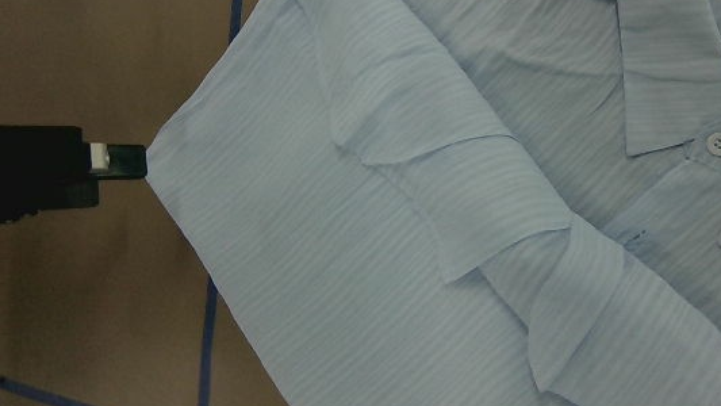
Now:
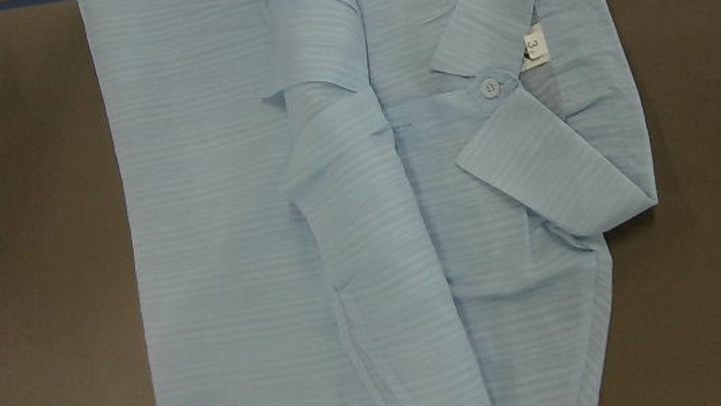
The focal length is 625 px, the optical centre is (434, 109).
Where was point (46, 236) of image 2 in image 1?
hidden
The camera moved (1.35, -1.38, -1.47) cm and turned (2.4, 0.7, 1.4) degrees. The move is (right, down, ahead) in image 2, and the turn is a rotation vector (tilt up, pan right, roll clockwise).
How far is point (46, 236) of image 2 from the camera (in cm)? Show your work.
Match in image 1: hidden, so can't triangulate
Depth ≈ 54.5 cm
